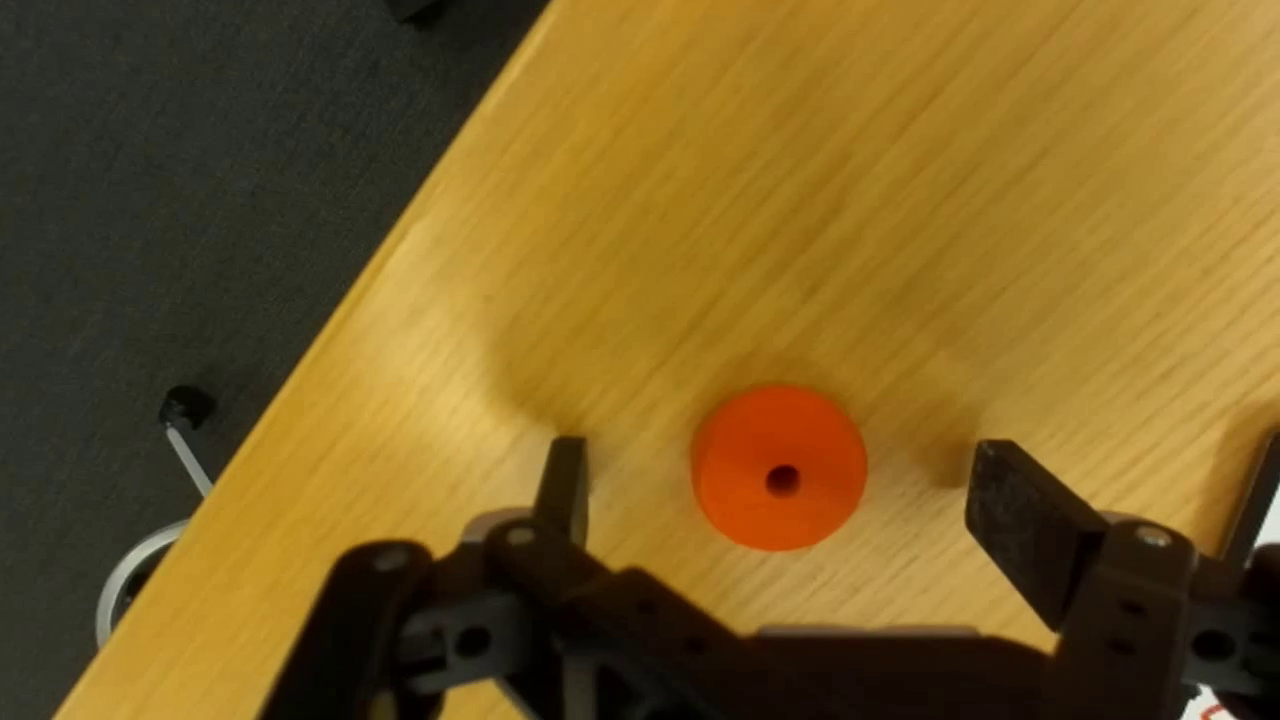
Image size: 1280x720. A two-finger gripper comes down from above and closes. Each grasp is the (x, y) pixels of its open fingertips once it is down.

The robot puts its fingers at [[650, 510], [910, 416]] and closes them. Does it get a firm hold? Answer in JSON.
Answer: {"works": true}

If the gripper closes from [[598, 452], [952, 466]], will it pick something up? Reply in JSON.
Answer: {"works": true}

